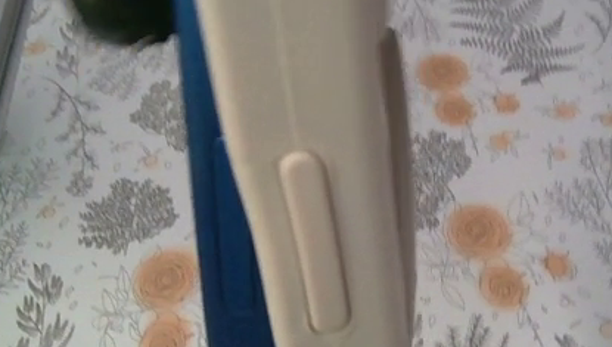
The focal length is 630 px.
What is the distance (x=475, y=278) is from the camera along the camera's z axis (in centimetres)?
37.6

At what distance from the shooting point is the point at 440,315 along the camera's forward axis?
36.4cm

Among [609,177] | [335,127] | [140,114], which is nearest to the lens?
[335,127]

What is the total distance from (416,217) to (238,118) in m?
0.37

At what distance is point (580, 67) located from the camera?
0.47 meters

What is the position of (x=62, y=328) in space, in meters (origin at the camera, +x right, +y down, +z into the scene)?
(-0.140, 0.091, 0.388)

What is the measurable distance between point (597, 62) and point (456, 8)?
5.00 inches

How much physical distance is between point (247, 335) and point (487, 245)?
0.34 m

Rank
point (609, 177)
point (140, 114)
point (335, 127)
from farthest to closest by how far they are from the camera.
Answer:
point (140, 114), point (609, 177), point (335, 127)

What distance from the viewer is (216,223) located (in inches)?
2.47

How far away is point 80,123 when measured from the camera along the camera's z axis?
1.607ft

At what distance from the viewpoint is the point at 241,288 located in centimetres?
6.5

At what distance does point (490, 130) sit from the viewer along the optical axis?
445mm

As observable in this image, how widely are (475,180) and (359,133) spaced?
0.39 meters

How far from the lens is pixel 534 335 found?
34.9cm

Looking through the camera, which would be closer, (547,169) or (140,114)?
(547,169)

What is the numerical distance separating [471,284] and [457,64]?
0.19 metres

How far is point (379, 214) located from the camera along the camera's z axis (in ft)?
0.17

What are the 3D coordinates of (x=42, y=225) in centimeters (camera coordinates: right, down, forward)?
(-16.9, 3.4, 43.6)

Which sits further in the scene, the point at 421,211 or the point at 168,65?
the point at 168,65

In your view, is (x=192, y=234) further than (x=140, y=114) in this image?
No

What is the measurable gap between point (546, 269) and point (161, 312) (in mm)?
234

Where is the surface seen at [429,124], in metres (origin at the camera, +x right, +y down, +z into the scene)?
(0.091, -0.035, 0.453)
